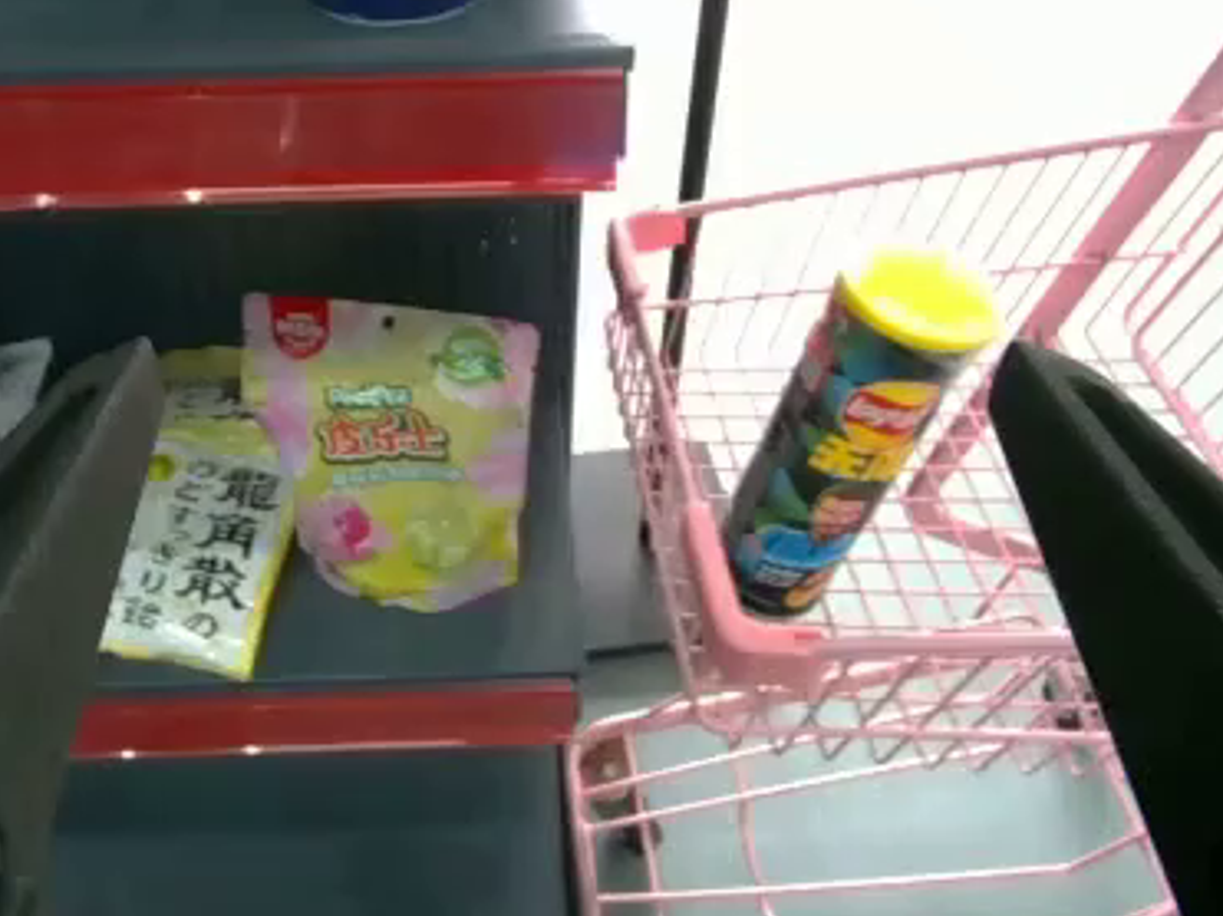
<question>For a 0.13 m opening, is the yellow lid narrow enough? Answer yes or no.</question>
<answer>yes</answer>
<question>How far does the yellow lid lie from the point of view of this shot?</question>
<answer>approximately 0.448 m</answer>
